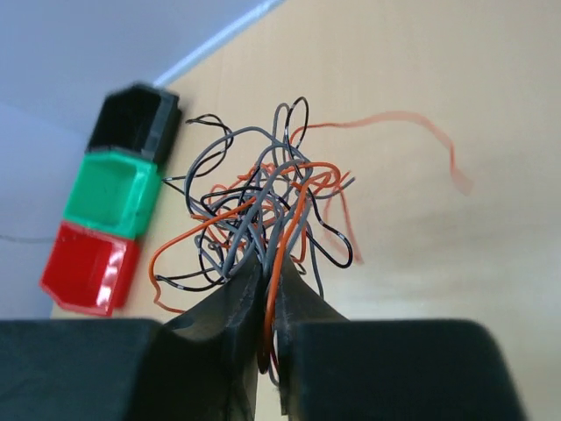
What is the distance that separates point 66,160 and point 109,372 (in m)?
0.988

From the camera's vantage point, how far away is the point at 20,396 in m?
0.031

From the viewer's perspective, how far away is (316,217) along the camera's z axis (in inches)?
13.46

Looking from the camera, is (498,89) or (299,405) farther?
(498,89)

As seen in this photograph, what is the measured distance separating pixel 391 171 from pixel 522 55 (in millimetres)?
128

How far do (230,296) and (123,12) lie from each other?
642mm

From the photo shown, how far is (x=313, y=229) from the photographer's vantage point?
34.1 cm

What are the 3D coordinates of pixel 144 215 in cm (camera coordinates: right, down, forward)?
(-21.5, 0.4, 53.7)

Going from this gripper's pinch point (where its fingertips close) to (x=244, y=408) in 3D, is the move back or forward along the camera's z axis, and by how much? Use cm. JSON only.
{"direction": "back", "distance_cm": 7.6}

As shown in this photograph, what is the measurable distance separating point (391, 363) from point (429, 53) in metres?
0.347

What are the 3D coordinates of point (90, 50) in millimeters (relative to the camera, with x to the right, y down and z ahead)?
(-364, -308, 650)

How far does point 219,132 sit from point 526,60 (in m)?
0.369

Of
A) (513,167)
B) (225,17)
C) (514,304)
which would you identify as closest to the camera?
(514,304)

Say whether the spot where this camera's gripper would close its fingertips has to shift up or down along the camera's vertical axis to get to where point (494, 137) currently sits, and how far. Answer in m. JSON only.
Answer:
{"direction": "up", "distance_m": 0.076}

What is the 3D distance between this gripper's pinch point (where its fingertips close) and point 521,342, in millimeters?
175

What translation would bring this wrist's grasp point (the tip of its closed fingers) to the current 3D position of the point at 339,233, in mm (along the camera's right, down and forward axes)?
(58, 0, 168)

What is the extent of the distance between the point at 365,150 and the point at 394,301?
0.462 ft

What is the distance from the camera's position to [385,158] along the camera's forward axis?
0.311 metres

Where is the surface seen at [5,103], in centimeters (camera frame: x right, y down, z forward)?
(-63.2, -25.1, 78.3)

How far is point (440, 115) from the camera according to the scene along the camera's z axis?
289 millimetres

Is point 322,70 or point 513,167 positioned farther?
point 322,70

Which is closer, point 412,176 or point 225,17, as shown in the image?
point 412,176

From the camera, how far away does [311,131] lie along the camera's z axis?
0.382m

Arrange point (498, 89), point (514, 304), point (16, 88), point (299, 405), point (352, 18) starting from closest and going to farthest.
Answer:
point (299, 405), point (514, 304), point (498, 89), point (352, 18), point (16, 88)

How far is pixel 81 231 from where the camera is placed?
22.54 inches

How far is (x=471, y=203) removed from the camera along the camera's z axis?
0.831 ft

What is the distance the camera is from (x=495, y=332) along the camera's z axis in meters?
0.221
